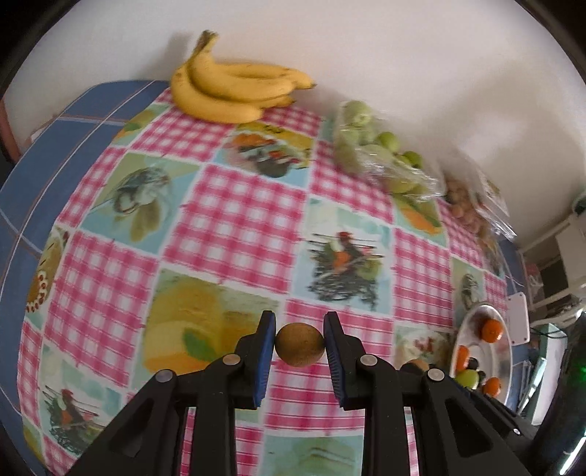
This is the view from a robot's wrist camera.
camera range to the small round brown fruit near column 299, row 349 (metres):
0.10
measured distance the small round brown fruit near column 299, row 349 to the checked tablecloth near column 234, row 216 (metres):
0.16
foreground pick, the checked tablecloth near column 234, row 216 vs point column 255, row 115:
checked tablecloth near column 234, row 216
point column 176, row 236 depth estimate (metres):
0.19
